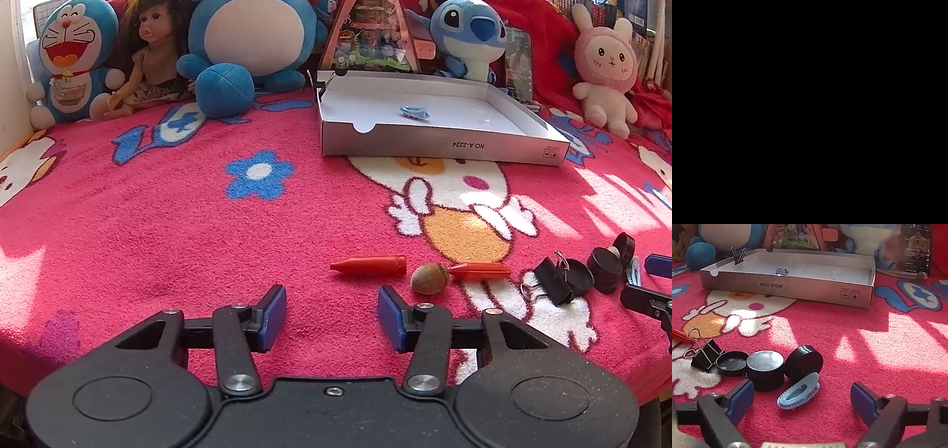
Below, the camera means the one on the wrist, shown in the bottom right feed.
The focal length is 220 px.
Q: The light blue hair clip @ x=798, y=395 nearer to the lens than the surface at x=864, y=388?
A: Nope
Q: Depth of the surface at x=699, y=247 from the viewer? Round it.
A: 47 centimeters
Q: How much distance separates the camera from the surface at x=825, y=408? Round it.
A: 16 centimeters
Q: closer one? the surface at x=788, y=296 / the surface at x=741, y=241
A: The surface at x=788, y=296
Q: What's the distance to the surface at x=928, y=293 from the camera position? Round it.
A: 37 centimeters
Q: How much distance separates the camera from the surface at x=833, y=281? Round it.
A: 30 centimeters
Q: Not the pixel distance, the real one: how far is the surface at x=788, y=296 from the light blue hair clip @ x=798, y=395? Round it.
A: 20 centimeters
